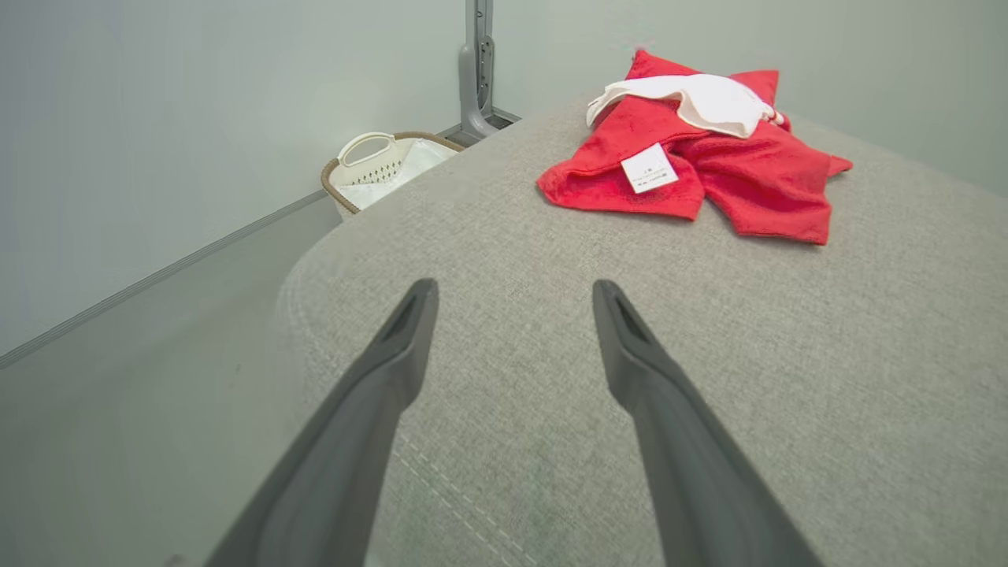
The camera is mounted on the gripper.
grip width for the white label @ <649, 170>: 26 millimetres
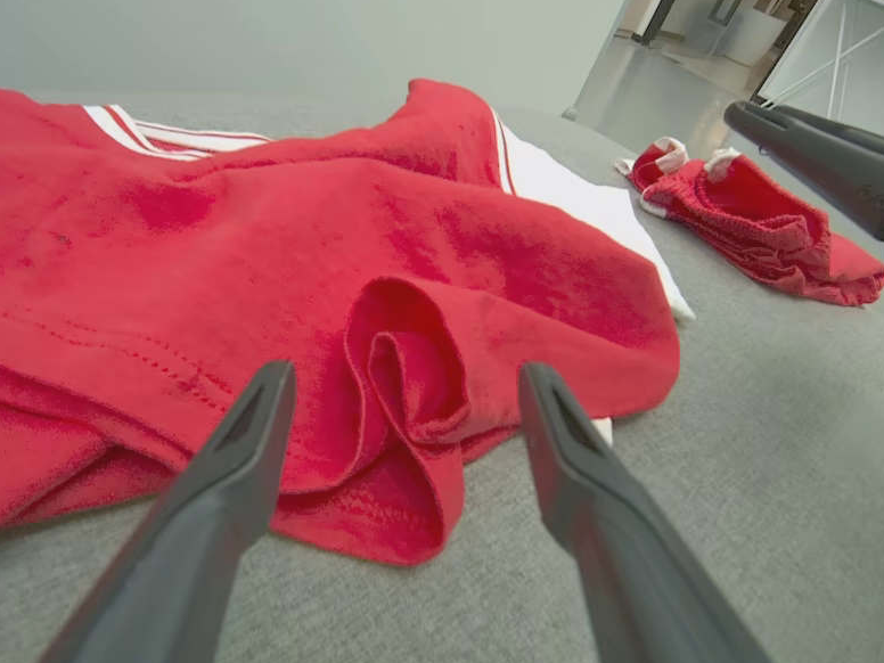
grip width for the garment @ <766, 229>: 51 millimetres
